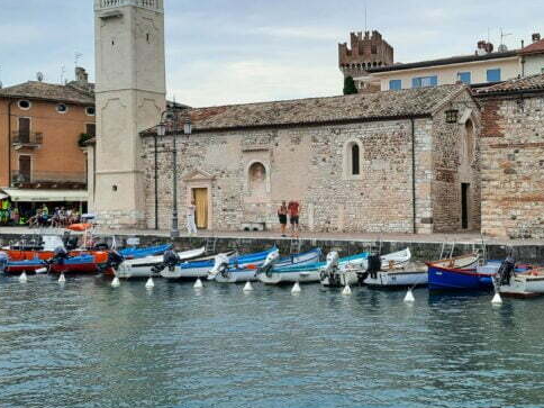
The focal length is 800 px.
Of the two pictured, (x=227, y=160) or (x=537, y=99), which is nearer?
(x=537, y=99)

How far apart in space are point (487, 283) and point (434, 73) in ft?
114

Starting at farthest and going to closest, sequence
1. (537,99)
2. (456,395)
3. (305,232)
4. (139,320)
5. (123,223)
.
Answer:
(123,223) → (305,232) → (537,99) → (139,320) → (456,395)

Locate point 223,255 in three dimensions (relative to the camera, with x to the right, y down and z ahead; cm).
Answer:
(-164, 174, 2733)

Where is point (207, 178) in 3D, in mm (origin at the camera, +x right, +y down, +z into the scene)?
(-3091, -1262, 38781)

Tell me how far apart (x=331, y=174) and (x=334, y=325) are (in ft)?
59.6

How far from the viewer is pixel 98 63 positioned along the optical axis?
1636 inches

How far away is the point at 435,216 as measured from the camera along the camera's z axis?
32289 millimetres

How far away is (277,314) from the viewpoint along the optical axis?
746 inches

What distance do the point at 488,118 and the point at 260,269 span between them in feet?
33.2

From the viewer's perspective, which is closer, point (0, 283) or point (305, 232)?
point (0, 283)

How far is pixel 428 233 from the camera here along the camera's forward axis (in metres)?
31.5

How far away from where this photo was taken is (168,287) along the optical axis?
85.1 ft

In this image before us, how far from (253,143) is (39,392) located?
26.2 metres

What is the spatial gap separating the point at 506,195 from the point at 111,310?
15.0 metres

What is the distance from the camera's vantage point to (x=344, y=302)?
2087 cm

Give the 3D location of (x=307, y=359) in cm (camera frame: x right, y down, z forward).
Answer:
(59, 255, 1331)

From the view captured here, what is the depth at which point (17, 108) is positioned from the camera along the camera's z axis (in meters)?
50.0

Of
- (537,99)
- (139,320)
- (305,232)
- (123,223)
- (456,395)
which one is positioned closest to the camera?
(456,395)

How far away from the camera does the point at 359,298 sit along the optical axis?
21.8 meters

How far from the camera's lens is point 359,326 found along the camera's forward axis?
55.1 ft

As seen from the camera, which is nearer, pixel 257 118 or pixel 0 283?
pixel 0 283

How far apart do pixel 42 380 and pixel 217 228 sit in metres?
26.3
